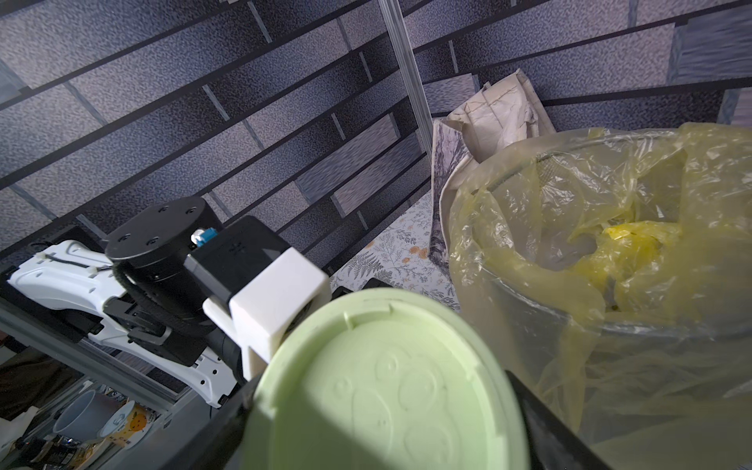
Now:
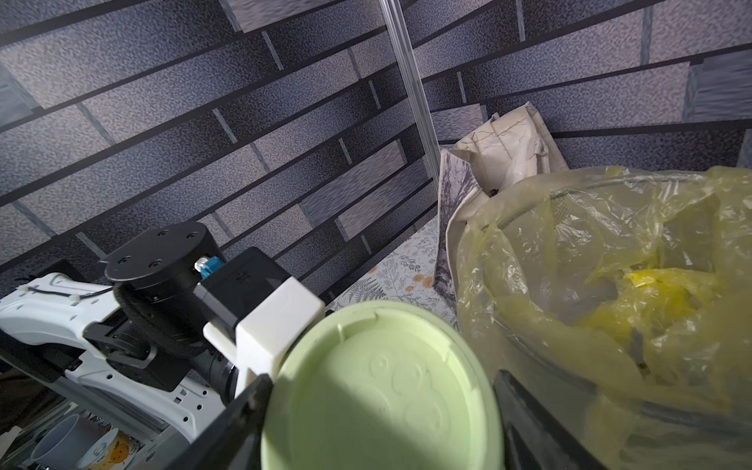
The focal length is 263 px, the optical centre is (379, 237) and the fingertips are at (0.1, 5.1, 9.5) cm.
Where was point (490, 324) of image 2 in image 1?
[478, 271]
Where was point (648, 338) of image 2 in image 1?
[619, 281]
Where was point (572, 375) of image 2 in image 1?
[547, 306]
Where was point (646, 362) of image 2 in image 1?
[617, 302]
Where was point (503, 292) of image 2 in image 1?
[490, 246]
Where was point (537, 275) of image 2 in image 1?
[523, 233]
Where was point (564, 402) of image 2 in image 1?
[540, 330]
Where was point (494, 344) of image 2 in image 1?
[481, 288]
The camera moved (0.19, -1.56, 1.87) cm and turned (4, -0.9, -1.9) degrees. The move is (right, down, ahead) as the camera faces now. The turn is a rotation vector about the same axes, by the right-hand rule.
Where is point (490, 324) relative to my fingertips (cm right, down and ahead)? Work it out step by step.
In image 1: (478, 271)
Lens distortion: small, but non-square pixels can throw off triangulation
Depth by eye ≈ 19.7 cm
Right of the camera ≈ 8.3 cm
Down from the camera ≈ 6.1 cm
From the fingertips = (right, down, depth) - fingertips = (8.3, 6.1, 19.7) - (0.1, 5.1, 9.5) = (8.2, 1.0, 10.2) cm
Would closing now pinch that exact spot? no
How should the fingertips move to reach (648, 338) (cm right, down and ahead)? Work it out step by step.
In image 1: (619, 281)
Lens distortion: small, but non-square pixels can throw off triangulation
Depth by eye ≈ 21.7 cm
Right of the camera ≈ 22.3 cm
Down from the camera ≈ 7.9 cm
From the fingertips = (right, down, depth) - fingertips = (22.3, 7.9, 21.7) - (0.1, 5.1, 9.5) = (22.2, 2.8, 12.2) cm
Would closing now pinch that exact spot? no
